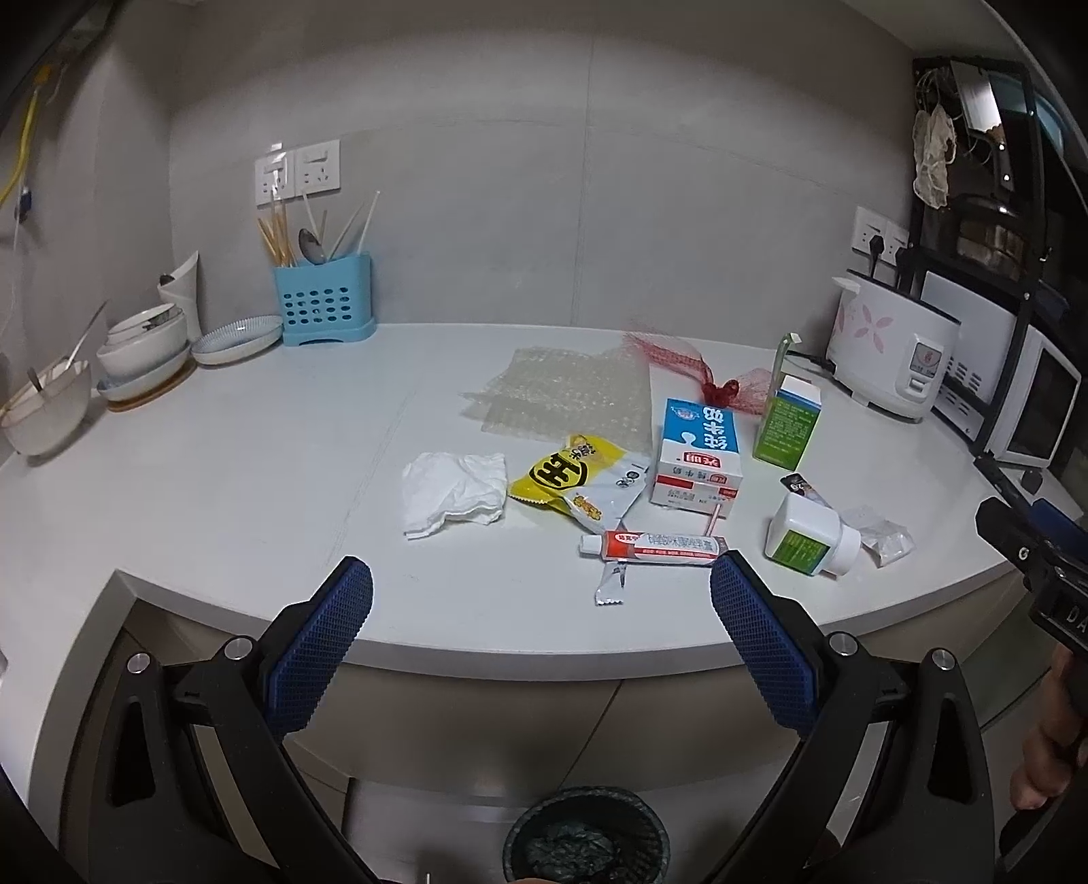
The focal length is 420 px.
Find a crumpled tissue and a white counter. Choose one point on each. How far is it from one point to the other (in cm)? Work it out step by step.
Crumpled tissue: at (453, 494), depth: about 28.8 cm
White counter: at (205, 490), depth: about 28.6 cm
Offset across the image: about 24.1 cm
Depth offset = 28.8 - 28.6 = 0.2 cm
Total distance = sqrt(offset across the image^2 + depth offset^2) = sqrt(24.1^2 + 0.2^2) = 24.1 cm
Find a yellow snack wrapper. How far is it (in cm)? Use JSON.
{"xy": [579, 480], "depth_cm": 30.7}
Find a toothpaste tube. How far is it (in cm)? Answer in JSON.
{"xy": [653, 546], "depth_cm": 25.4}
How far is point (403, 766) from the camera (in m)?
0.469
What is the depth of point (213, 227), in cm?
51.0
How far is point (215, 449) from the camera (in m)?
0.337
